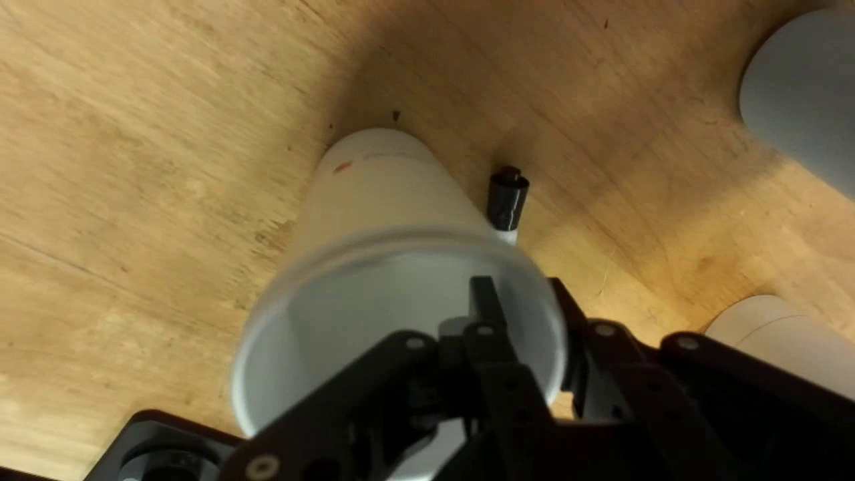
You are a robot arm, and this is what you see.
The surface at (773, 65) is 0.7 inches above the table.
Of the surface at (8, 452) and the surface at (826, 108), the surface at (8, 452) is lower.
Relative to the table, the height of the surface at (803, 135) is 1.9 inches.
